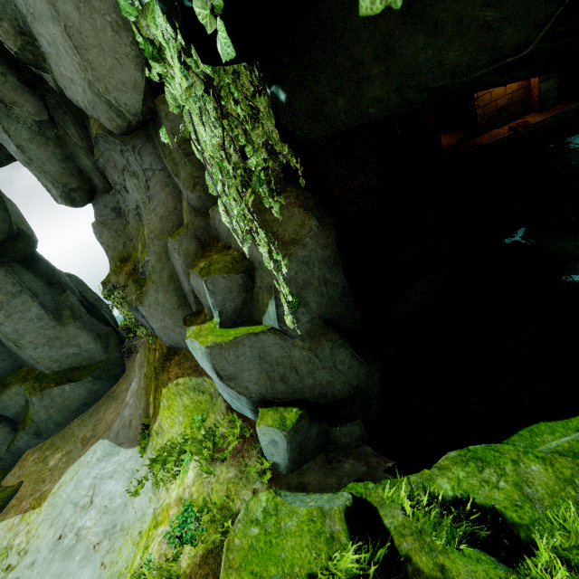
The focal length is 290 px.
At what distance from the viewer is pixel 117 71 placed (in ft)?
18.3

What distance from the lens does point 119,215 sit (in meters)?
9.10

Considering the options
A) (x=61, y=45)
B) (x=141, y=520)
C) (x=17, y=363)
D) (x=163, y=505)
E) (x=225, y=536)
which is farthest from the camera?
(x=17, y=363)

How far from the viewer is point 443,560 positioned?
148 inches

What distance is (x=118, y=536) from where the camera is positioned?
271 inches

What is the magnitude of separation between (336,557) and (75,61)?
912 centimetres

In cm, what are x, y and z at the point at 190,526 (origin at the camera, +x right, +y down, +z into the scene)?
(-181, 433, 530)

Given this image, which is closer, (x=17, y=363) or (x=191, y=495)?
(x=191, y=495)

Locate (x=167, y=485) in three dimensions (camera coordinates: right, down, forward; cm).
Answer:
(-290, 468, 691)

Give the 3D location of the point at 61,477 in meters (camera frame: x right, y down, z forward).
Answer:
(-7.39, 6.10, 9.41)

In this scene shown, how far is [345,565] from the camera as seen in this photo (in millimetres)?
3484

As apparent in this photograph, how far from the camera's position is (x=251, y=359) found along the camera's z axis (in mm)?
5465

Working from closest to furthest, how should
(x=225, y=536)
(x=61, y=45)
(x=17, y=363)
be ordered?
(x=225, y=536) < (x=61, y=45) < (x=17, y=363)

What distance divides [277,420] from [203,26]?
5374 millimetres

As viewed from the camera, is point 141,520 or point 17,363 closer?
point 141,520

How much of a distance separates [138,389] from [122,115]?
8034 mm

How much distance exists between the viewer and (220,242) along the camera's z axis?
6.32 m

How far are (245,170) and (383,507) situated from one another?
639cm

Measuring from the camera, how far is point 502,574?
3.48m

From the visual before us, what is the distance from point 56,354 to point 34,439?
331cm

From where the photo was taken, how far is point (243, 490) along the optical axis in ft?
17.9

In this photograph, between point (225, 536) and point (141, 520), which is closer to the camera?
point (225, 536)

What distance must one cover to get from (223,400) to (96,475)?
17.6 feet
